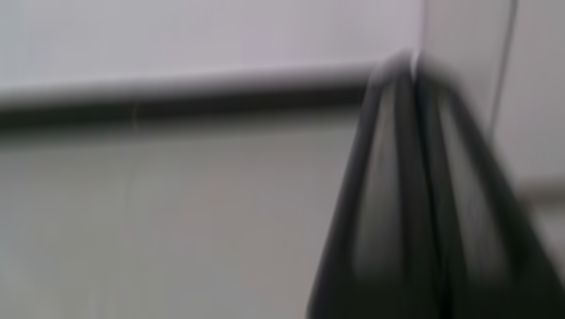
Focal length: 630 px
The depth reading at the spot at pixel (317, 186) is 73.9 cm.
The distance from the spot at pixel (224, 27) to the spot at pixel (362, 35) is 16.0 cm.
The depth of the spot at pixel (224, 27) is 71.2 cm.
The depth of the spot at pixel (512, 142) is 51.1 cm.
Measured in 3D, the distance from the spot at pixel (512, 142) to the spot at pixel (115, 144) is 49.7 cm.
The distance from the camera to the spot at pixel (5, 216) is 75.2 cm.
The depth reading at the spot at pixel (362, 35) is 72.1 cm.
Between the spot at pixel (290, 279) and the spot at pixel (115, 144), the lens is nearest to the spot at pixel (290, 279).
